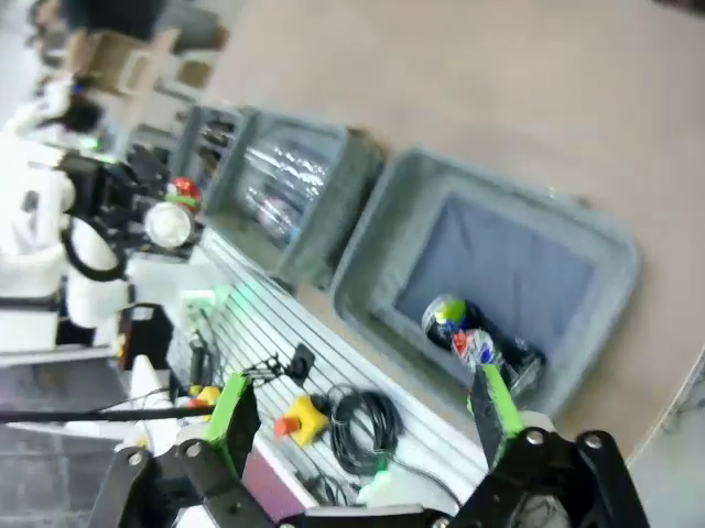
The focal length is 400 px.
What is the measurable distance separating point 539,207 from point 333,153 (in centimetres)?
33.5

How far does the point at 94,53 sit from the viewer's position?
5.841ft

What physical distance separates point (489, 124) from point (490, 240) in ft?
0.487

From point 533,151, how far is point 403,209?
6.86 inches

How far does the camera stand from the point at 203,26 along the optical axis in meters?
2.126

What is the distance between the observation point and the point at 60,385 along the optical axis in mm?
3505

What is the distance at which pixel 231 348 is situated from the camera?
0.988 metres

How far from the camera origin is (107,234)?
42.4cm

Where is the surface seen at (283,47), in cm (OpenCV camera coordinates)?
(-15.2, -48.8, 76.6)

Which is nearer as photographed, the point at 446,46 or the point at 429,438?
the point at 446,46

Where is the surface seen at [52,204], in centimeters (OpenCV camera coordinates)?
(-33.7, -7.7, 35.4)

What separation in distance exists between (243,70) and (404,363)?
0.806 metres

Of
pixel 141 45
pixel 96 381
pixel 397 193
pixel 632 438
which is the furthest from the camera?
pixel 96 381

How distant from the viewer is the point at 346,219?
51.9 centimetres

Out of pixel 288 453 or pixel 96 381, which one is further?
pixel 96 381

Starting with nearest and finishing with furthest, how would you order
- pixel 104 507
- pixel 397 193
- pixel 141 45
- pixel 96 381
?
pixel 104 507 → pixel 397 193 → pixel 141 45 → pixel 96 381

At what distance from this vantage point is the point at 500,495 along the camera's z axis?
3.00 inches

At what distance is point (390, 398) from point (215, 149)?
63.9 centimetres

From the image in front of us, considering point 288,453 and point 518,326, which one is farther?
point 288,453

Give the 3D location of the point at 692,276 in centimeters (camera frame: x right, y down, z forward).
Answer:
(33.1, 0.4, 29.2)

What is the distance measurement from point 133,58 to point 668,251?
2.698m

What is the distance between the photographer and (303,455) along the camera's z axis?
779 mm

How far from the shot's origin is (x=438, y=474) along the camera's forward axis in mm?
584
